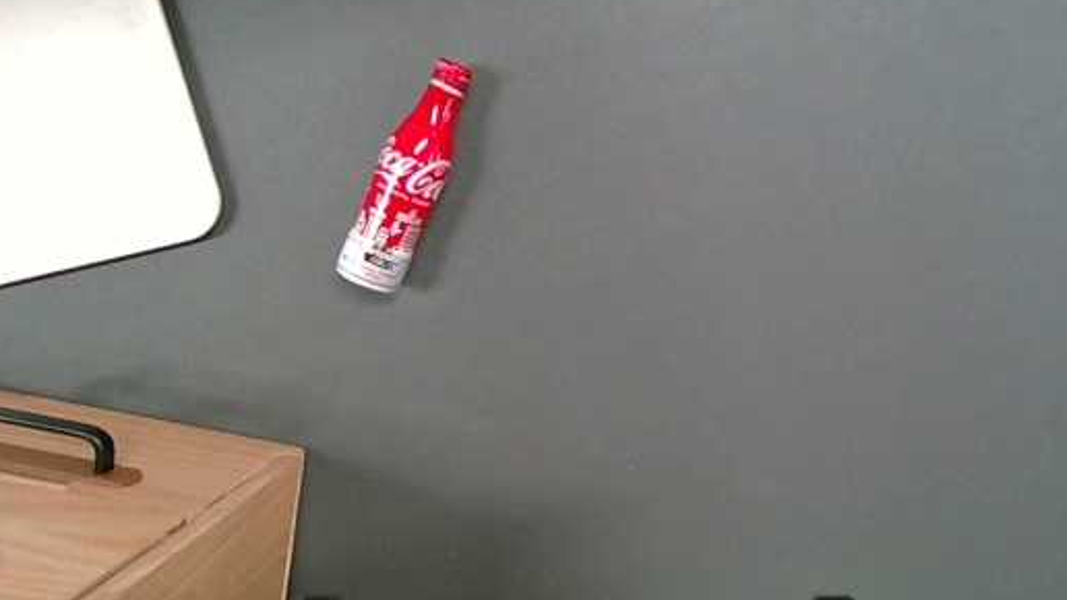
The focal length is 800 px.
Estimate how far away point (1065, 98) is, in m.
0.661
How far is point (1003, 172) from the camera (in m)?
0.670
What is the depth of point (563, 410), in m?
0.699
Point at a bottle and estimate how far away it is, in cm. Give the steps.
Position in the image: (410, 172)
Endpoints: (363, 284), (457, 63)
Size in the image = sqrt((457 - 363)^2 + (284 - 63)^2) = 240 px
Actual size ≈ 19.1 cm
Depth = focal length * actual size / size in the image = 800 * 19.1 / 240 = 63.7 cm
